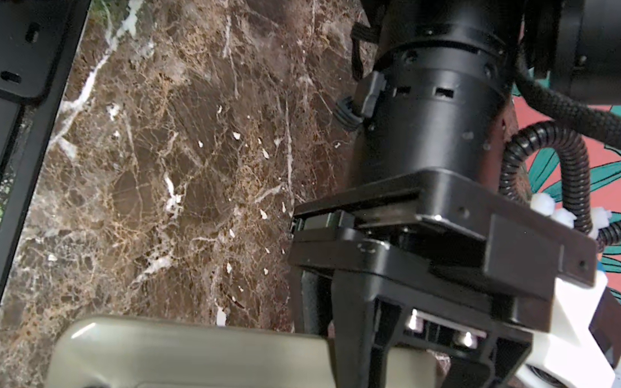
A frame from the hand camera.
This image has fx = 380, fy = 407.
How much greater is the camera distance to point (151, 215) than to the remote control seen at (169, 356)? 16.6cm.
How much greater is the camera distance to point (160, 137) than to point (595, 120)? 15.1cm.
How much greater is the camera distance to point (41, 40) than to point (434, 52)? 10.7cm.
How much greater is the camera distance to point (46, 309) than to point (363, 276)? 10.7cm.
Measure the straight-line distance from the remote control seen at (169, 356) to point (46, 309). 16.4cm.
